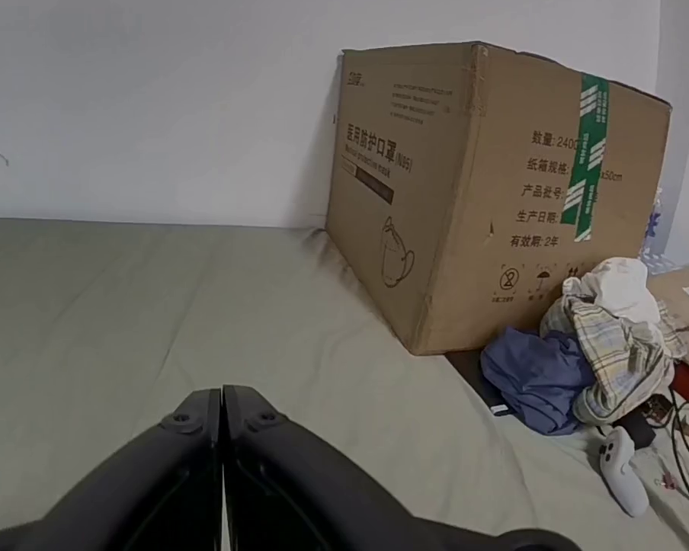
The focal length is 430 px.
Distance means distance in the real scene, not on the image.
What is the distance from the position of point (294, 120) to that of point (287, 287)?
19.29 inches

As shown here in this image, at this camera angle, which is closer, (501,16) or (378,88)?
(378,88)

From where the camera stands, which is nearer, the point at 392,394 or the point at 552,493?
the point at 552,493

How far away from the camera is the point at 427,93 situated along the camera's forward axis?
0.676 m

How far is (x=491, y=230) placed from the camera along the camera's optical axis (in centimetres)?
66.6

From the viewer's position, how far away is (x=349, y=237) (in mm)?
1046

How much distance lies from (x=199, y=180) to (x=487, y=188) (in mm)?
764

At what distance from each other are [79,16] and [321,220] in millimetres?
871

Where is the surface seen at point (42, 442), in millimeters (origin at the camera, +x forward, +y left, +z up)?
(396, 330, -211)

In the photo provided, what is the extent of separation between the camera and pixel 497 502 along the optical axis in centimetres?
46.8

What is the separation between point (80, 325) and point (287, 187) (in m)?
0.708

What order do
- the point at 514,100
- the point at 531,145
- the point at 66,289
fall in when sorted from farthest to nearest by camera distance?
the point at 66,289, the point at 531,145, the point at 514,100

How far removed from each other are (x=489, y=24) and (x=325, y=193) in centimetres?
73.4

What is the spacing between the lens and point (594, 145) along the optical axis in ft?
2.182

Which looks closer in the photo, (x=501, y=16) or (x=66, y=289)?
(x=66, y=289)

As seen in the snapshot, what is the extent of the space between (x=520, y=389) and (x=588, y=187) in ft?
1.164

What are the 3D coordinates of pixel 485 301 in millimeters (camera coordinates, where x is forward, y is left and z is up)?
(727, -242, -48)

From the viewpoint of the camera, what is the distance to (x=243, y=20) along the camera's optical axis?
93.4cm

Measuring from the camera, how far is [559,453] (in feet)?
1.807

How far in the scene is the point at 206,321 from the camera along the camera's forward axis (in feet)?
2.312

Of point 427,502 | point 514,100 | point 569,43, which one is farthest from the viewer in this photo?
point 569,43

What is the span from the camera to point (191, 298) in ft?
2.493

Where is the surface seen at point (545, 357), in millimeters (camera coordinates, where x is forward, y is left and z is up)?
(633, -312, -132)
